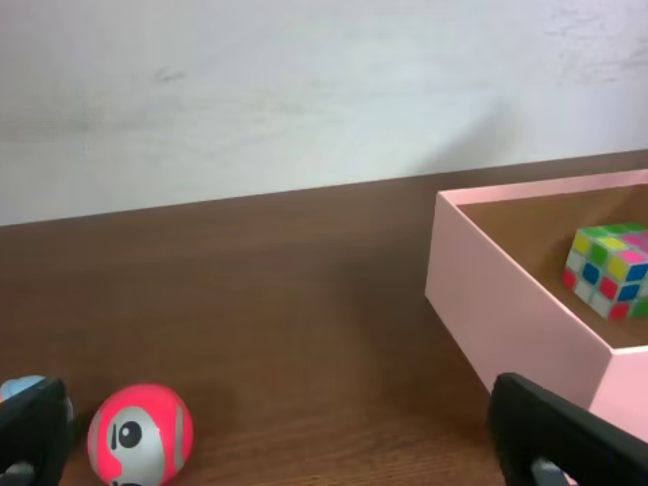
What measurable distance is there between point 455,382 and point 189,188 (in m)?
0.436

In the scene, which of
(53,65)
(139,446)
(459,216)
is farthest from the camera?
(53,65)

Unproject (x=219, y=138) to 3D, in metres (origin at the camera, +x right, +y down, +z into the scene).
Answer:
(-0.142, -0.141, 0.579)

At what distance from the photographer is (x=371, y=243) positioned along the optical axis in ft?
1.615

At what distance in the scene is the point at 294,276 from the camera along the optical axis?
1.443 ft

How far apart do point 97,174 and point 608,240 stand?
1.871ft

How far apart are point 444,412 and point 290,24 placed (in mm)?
467

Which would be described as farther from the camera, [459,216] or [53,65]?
[53,65]

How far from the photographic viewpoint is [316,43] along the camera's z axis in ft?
1.820

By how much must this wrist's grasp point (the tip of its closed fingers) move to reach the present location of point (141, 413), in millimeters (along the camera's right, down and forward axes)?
(-89, 58, 132)

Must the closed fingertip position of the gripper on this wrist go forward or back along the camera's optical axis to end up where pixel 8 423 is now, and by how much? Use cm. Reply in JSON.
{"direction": "back", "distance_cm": 2.5}

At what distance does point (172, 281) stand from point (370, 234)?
0.226 m

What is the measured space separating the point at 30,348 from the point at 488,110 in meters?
0.636

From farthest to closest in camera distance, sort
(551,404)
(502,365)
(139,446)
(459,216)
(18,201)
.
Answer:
1. (18,201)
2. (459,216)
3. (502,365)
4. (139,446)
5. (551,404)

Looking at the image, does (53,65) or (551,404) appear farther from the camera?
(53,65)

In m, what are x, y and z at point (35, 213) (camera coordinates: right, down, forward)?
(-0.396, -0.040, 0.566)

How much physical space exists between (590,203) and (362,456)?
27.5 centimetres

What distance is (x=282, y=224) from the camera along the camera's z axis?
21.25 inches

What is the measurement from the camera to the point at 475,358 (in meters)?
0.326

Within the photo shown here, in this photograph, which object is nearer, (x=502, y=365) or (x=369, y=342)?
(x=502, y=365)

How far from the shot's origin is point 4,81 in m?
0.487

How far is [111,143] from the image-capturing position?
549 mm

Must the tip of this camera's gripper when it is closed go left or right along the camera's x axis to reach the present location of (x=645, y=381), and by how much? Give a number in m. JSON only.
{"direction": "right", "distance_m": 0.153}

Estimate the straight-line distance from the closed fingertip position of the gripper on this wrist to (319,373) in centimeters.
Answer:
24.1

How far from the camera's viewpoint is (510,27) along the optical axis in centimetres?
60.5

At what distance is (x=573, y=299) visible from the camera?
1.283 ft

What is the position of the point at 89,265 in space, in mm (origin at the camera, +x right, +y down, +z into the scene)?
(-263, 25, 469)
